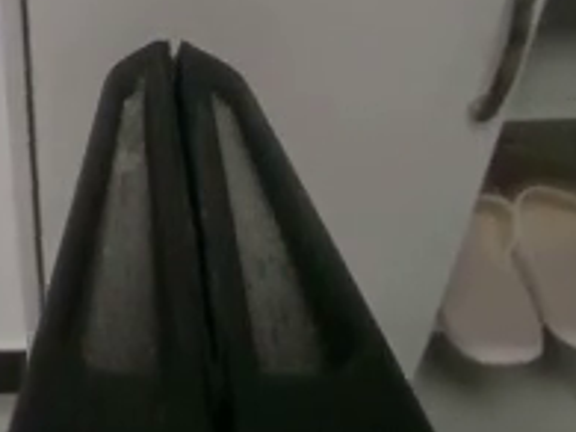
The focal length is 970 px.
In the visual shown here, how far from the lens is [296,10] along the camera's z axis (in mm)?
383

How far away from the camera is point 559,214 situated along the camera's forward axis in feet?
2.381

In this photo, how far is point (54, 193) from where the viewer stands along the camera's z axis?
1.376ft

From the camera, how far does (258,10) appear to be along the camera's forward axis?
1.241 ft

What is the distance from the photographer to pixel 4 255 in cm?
78.6

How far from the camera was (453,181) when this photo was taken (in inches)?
18.98

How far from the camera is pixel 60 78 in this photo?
14.71 inches

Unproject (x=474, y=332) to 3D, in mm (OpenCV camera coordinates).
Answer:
(111, 71, 656)

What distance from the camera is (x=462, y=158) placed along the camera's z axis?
471 millimetres

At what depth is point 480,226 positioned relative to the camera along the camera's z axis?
71.0 centimetres
